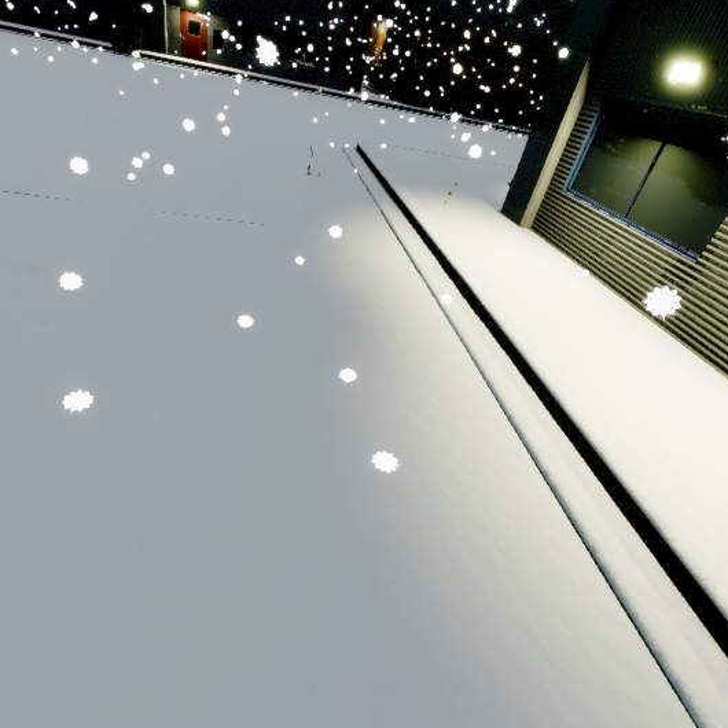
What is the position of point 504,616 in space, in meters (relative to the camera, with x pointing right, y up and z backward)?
(0.80, -1.44, -2.58)

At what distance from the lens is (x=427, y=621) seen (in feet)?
8.07

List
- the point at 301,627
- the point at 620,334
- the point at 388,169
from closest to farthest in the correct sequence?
1. the point at 301,627
2. the point at 620,334
3. the point at 388,169

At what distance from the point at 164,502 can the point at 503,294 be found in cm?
468

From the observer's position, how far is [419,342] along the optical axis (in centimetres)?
486

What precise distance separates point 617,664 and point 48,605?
3.00m

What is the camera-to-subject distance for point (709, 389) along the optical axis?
4797 mm

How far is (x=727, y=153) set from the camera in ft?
17.4

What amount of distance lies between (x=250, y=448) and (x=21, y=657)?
62.0 inches

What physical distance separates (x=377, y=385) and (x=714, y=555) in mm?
2630

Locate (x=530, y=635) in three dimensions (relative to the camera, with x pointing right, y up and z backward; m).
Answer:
(0.93, -1.51, -2.53)

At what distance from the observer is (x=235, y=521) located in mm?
2690

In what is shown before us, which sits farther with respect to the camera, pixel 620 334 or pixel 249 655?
pixel 620 334

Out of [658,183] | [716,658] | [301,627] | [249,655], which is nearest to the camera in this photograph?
[249,655]

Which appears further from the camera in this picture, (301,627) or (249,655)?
(301,627)

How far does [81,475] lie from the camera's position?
2720 mm

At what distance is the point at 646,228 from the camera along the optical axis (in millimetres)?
6308

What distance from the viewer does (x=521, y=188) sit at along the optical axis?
8767mm

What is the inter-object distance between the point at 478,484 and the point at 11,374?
364 cm

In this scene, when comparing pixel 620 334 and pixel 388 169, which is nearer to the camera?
pixel 620 334

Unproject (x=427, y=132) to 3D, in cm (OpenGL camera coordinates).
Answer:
(302, 1107, -2082)

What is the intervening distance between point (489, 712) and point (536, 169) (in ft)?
28.1

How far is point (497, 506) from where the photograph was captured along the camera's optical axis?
323 centimetres
